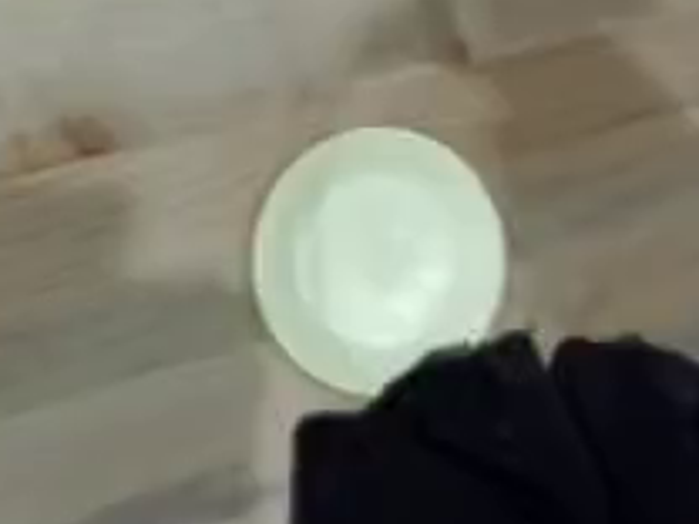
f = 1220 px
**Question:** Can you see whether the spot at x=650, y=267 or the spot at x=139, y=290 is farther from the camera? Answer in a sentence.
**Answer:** My answer is the spot at x=650, y=267.

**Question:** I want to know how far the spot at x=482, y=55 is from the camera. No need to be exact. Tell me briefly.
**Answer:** Roughly 0.55 meters from the viewpoint.

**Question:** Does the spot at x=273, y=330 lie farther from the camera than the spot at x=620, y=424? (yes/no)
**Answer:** Yes.

